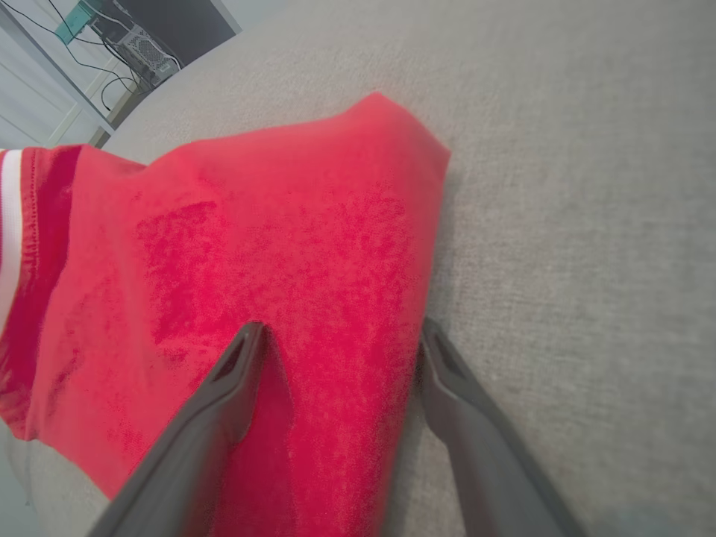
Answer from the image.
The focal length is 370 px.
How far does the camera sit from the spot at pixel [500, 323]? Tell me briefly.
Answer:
Depth: 3.5 in.
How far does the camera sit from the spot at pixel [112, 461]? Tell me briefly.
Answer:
Depth: 4.8 in.
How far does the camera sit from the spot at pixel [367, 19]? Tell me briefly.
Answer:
Depth: 8.3 in.
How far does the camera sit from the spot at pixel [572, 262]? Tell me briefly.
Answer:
Depth: 3.4 in.
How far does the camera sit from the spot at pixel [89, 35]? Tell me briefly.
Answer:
Depth: 37.4 in.
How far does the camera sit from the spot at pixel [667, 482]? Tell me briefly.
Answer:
Depth: 2.5 in.
